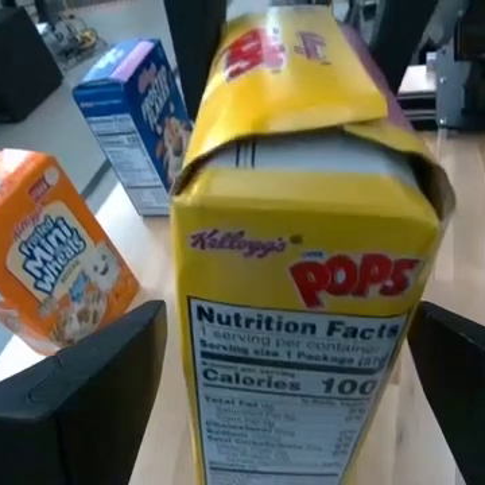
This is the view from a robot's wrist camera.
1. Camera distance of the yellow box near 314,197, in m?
0.056 meters
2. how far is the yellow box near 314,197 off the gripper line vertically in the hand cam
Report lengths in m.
up 0.042 meters
